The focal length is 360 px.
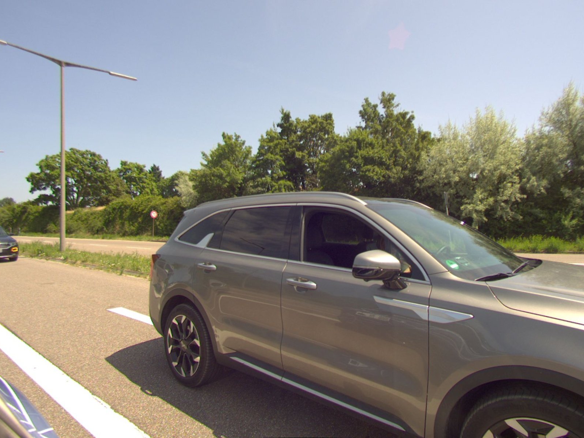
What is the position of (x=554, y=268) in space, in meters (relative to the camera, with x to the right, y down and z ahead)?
(1.76, 0.32, 2.38)

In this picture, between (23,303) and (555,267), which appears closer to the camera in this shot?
(555,267)

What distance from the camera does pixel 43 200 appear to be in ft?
189

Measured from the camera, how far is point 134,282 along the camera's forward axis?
9453 millimetres

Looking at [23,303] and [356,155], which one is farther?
[356,155]

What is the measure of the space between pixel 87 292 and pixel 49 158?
5887 cm

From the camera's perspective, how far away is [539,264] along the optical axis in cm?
241

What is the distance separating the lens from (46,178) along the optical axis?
187 ft

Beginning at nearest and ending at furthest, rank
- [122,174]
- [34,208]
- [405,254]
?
[405,254]
[34,208]
[122,174]

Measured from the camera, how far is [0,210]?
2822 inches

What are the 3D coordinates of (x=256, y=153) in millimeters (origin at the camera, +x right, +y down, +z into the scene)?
(-2797, -5110, 29457)

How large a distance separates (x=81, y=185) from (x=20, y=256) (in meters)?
51.6

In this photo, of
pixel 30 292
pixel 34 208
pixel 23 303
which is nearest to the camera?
pixel 23 303

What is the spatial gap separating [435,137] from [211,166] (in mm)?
17064

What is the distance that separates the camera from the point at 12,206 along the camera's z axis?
7642cm

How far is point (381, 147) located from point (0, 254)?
22.4m

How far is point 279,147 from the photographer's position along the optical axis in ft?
97.6

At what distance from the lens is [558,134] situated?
1933 cm

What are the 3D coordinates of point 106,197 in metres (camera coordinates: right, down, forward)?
(-35.00, -3.95, 70.27)

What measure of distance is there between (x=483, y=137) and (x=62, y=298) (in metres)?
23.7

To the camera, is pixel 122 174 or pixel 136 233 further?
pixel 122 174

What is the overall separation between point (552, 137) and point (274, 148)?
18620mm

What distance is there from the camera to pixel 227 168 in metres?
28.6
